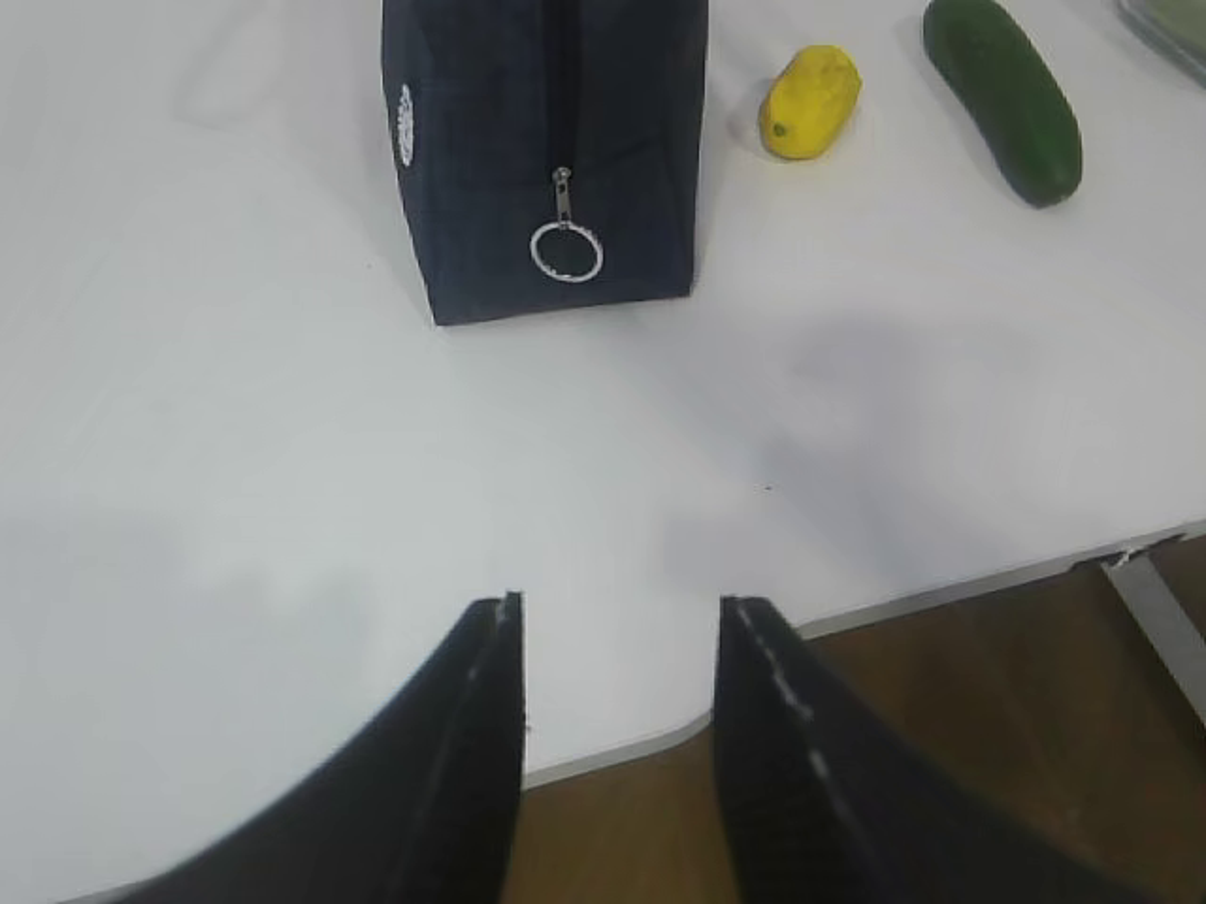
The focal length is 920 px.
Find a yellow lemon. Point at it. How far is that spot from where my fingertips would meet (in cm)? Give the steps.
Where the fingertips would meet: at (620, 665), depth ≈ 12.0 cm
Yellow lemon: at (811, 102), depth ≈ 46.8 cm
Forward = object depth - fingertip depth = 46.8 - 12.0 = 34.8 cm
Right of the fingertips ≈ 10.2 cm
Down from the fingertips ≈ -19.2 cm
Straight-line distance = sqrt(forward^2 + right^2 + down^2) = sqrt(34.8^2 + 10.2^2 + (-19.2)^2) = 41.0 cm
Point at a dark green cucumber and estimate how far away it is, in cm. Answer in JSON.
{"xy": [986, 57], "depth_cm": 49.5}
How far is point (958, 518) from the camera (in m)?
0.37
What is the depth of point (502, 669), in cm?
9.9
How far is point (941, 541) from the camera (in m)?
0.36
